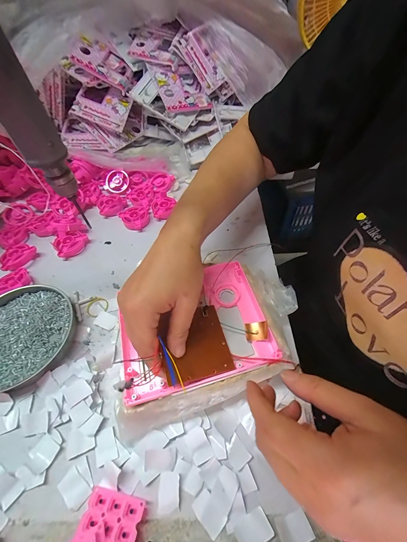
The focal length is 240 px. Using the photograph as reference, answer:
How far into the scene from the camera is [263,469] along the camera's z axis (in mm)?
224

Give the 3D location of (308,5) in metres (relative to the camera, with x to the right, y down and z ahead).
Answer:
(0.218, -0.553, 0.494)

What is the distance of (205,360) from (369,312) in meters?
0.15

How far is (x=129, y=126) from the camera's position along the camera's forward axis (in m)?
0.56

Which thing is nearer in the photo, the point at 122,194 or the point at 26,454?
the point at 26,454

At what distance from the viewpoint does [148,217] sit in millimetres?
434

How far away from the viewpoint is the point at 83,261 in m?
0.39

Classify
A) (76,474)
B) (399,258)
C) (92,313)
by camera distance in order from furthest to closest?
1. (92,313)
2. (76,474)
3. (399,258)

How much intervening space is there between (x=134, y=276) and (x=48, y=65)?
21.57 inches

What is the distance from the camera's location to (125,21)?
53.3 centimetres

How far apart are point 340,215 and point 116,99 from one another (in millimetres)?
551

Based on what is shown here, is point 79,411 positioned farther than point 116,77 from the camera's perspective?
No

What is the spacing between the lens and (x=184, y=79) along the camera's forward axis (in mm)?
536

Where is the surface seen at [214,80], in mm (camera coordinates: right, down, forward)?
(24, -419, 522)

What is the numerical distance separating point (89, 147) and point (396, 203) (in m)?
0.58

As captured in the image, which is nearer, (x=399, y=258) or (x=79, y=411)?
(x=399, y=258)

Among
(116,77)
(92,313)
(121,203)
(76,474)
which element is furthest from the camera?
(116,77)

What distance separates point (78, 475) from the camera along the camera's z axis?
22.8cm

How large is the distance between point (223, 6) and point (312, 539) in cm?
93.6

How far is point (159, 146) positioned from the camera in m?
0.55

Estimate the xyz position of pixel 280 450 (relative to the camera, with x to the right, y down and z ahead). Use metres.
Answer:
(0.049, 0.114, 0.151)

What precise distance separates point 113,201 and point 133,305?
32.0 cm

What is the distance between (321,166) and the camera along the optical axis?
0.819ft
